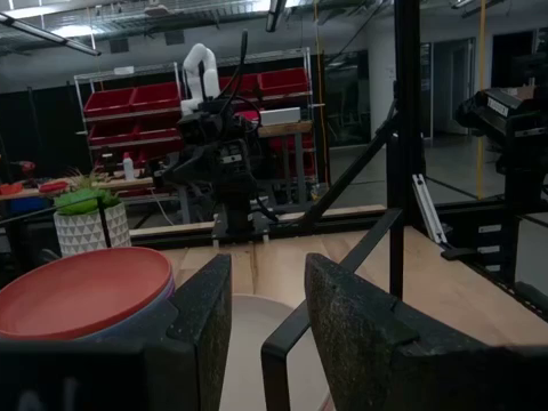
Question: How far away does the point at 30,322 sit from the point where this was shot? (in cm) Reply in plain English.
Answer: Roughly 35.8 cm.

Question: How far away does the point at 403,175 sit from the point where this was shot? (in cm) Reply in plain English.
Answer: Roughly 79.9 cm.

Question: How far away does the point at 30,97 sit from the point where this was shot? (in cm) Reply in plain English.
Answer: Roughly 377.4 cm.

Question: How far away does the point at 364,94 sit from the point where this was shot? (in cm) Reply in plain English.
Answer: Roughly 471.4 cm.

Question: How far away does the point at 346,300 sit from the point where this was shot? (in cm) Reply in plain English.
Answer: Roughly 7.7 cm.

